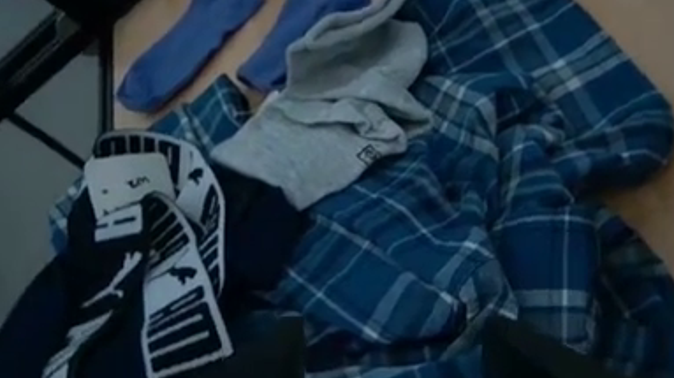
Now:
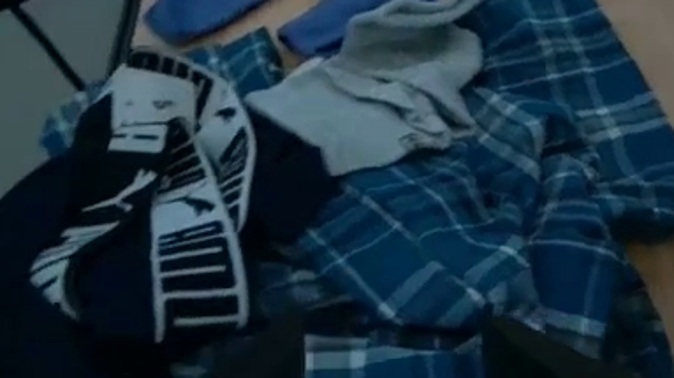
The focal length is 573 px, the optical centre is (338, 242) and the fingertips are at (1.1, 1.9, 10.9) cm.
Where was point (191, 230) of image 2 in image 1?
[177, 301]
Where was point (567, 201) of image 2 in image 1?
[527, 173]
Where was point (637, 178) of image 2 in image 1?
[604, 125]
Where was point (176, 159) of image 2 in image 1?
[160, 231]
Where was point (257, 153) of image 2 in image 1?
[226, 208]
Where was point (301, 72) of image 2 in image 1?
[261, 112]
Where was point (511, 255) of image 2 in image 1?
[474, 249]
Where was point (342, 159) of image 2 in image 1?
[305, 191]
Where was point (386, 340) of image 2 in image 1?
[378, 361]
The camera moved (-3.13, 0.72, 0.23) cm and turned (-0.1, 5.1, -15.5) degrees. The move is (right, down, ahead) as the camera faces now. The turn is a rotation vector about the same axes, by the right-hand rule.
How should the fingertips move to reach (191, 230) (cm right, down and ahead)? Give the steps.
Match in image 1: (177, 301)
Lens distortion: small
Corrected for the turn = (177, 301) rotated by (0.1, -5.1, 15.5) degrees = (111, 248)
Parallax in x = 111 − 191 = -80 px
Pixels from centre = 111 − 338 = -227 px
Depth = (focal length × move right − pixels from centre × move ahead) / parallax = (573 × (-3.13) − (-227) × 0.23) / (-80) = (-1793.49 − (-52.21)) / (-80) = -1741.28 / (-80) = 21.8 cm
Right of the camera = (x − centre x) × depth / focal length = (191 − 338) × 21.8 / 573 = -5.6 cm
Down from the camera = (y − centre y) × depth / focal length = (230 − 242) × 21.8 / 573 = -0.5 cm
From the fingertips = (right, down, depth) − fingertips = (-5.6, -0.5, 21.8) − (1.1, 1.9, 10.9) = (-6.7, -2.4, 10.9) cm
Between the fingers? no
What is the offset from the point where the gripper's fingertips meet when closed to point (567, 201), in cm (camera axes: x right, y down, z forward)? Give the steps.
Match in image 1: (527, 173)
Lens distortion: small
Corrected for the turn = (527, 173) rotated by (0.1, -5.1, 15.5) degrees = (484, 219)
Parallax in x = 484 − 567 = -83 px
Pixels from centre = 484 − 338 = 146 px
Depth = (focal length × move right − pixels from centre × move ahead) / parallax = (573 × (-3.13) − 146 × 0.23) / (-83) = (-1793.49 − 33.58) / (-83) = -1827.07 / (-83) = 22.0 cm
Right of the camera = (x − centre x) × depth / focal length = (567 − 338) × 22.0 / 573 = 8.8 cm
Down from the camera = (y − centre y) × depth / focal length = (201 − 242) × 22.0 / 573 = -1.6 cm
From the fingertips = (right, down, depth) − fingertips = (8.8, -1.6, 22.0) − (1.1, 1.9, 10.9) = (7.7, -3.5, 11.1) cm
Between the fingers? no
